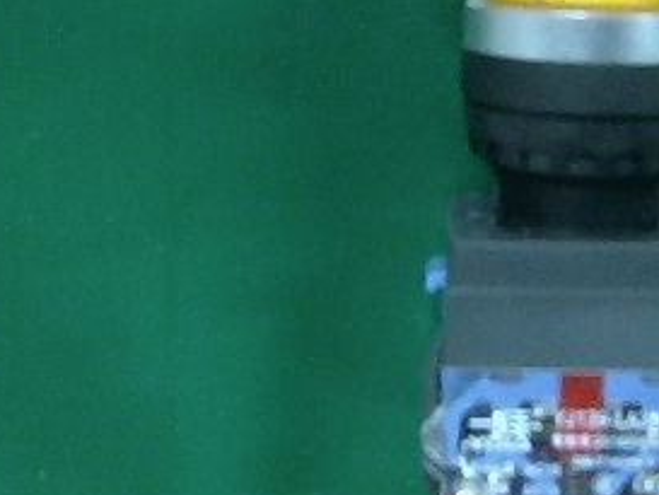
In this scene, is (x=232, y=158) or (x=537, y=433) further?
(x=232, y=158)

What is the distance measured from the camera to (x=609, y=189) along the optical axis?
12.7cm

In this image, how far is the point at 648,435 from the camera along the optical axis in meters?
0.13

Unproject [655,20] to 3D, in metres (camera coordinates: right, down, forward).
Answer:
(0.036, -0.025, 0.121)

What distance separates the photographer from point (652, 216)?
13.0 cm

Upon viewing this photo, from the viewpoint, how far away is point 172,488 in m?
0.17

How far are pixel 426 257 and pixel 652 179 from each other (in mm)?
37

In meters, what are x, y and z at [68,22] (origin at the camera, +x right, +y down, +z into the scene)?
(-0.034, -0.030, 0.153)

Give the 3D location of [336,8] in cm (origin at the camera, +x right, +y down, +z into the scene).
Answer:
(0.1, -3.2, 14.9)

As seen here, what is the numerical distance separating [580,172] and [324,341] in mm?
49

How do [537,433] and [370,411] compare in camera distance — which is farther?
[370,411]

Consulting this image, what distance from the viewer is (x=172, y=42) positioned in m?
0.15

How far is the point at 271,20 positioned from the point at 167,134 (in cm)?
2.1

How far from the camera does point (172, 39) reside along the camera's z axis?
0.15 meters

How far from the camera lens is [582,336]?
0.13 meters

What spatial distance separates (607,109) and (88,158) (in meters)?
0.07

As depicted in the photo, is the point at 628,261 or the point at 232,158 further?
the point at 232,158

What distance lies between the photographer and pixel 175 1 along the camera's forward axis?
15.1cm

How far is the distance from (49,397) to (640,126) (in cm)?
9.0

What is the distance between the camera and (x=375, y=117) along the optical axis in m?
0.15

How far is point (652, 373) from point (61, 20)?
0.09 m
